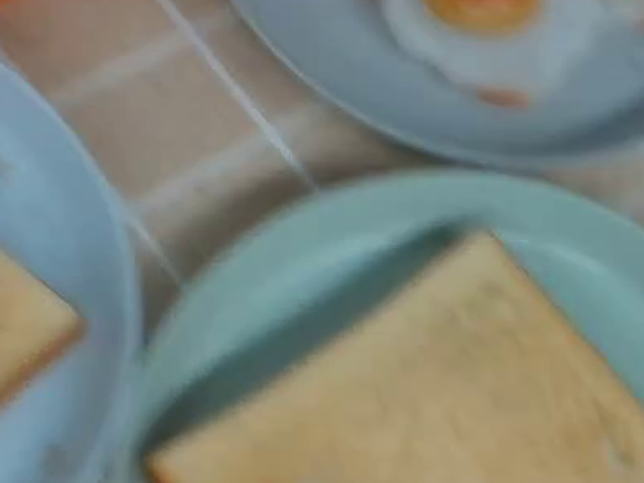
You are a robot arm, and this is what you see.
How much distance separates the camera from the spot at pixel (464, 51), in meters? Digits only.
0.456
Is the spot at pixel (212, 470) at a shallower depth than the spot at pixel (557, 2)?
Yes
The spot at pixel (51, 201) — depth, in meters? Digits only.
0.412
